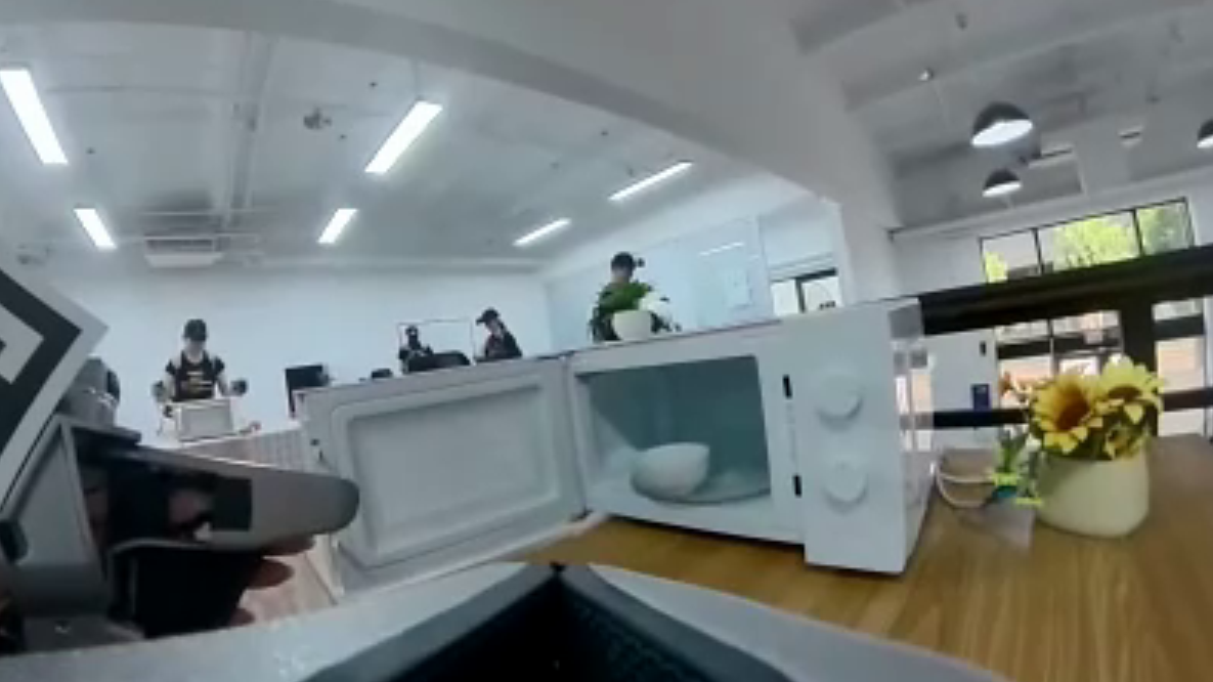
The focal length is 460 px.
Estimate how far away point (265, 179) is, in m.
4.168
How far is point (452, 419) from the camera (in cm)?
57.8
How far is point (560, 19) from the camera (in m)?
1.736
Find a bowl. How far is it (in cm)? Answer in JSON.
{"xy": [677, 471], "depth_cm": 57.6}
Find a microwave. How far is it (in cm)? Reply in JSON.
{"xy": [821, 425], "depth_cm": 39.4}
